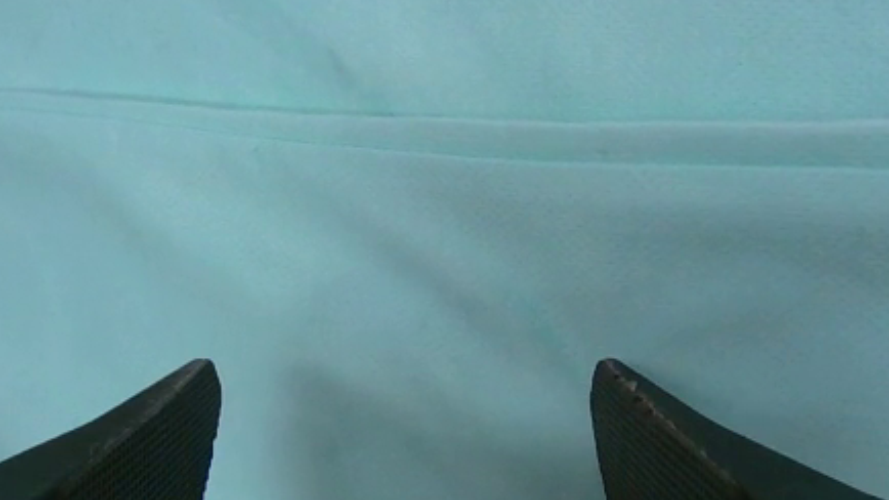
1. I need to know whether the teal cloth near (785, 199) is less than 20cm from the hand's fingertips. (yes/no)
Yes
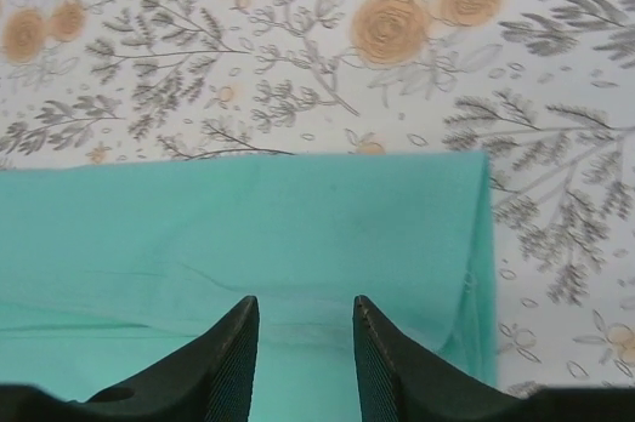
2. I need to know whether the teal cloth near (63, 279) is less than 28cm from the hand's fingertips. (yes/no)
Yes
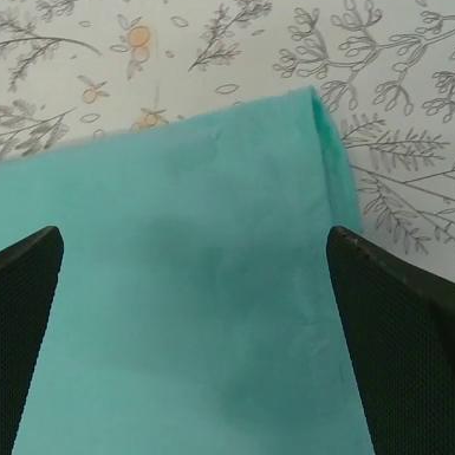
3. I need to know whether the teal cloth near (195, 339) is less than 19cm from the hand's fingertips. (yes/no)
Yes
